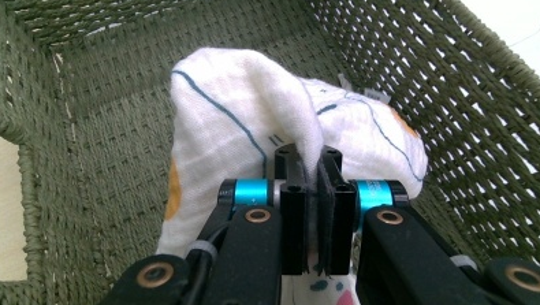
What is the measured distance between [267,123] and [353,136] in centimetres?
3.8

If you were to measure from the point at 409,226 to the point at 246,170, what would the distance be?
0.214ft

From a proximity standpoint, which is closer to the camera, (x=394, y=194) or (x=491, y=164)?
(x=394, y=194)

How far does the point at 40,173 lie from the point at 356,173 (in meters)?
0.184

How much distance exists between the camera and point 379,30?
21.5 centimetres

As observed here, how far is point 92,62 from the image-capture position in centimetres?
28.0

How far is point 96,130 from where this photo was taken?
0.254 m

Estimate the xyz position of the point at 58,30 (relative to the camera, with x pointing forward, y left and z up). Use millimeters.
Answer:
(273, 193, 111)

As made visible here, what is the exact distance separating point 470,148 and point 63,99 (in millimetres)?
323

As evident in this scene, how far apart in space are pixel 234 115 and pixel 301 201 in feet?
0.169

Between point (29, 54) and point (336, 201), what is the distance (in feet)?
0.922

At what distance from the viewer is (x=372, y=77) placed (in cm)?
24.7

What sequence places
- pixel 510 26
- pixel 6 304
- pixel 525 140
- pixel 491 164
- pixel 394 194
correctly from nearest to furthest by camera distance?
pixel 394 194 → pixel 6 304 → pixel 525 140 → pixel 491 164 → pixel 510 26

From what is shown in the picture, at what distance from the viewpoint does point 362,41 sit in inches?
9.40

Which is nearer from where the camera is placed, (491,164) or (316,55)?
(491,164)

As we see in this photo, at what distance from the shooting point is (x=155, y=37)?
0.291 metres

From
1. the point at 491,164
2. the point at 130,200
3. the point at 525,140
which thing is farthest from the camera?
the point at 130,200

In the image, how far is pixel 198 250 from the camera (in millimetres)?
63

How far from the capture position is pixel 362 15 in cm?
22.5

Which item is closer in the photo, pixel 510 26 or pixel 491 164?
pixel 491 164

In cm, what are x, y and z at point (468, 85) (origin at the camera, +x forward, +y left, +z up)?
(16.6, -11.3, 3.8)

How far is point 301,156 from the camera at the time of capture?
0.101 meters

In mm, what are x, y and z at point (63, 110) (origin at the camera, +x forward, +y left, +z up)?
(261, 180, 37)
